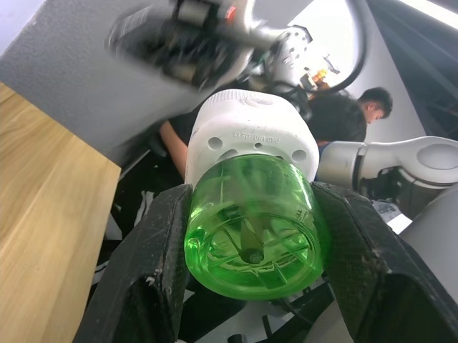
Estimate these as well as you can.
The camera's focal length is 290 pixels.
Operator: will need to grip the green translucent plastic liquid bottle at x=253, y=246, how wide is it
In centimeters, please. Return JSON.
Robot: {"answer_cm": 4.0}
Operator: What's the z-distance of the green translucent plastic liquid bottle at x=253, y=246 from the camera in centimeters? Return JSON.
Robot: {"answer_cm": 8.4}
